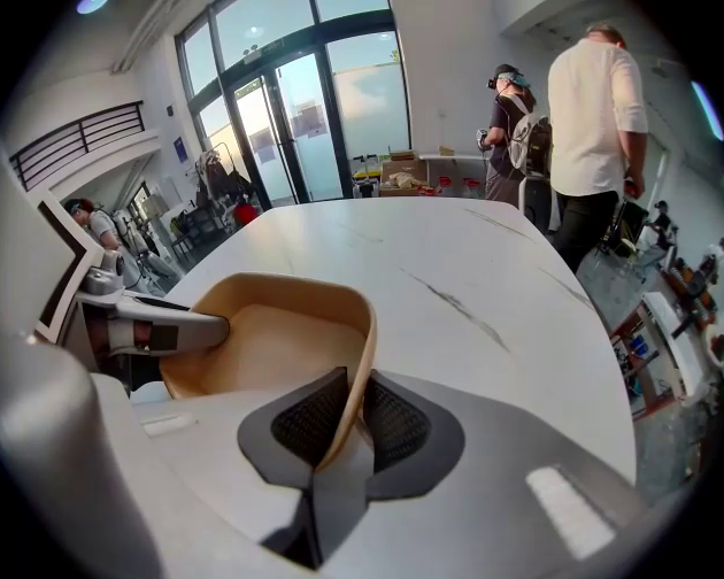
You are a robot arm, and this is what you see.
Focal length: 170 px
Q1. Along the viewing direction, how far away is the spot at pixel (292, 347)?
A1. Depth: 11.8 centimetres.

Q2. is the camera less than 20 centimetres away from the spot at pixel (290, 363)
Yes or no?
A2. yes

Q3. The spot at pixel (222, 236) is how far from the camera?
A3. It's about 267.0 centimetres away.

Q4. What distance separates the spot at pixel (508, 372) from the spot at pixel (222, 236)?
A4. 390.9 centimetres

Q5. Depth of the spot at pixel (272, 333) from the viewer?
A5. It's roughly 12.4 centimetres from the lens.

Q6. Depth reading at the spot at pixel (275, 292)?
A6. 12.5 centimetres from the camera.

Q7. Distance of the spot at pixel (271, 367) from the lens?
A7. The camera is 11.3 centimetres from the spot at pixel (271, 367).

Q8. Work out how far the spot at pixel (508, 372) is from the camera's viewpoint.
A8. Maybe 9.6 centimetres.

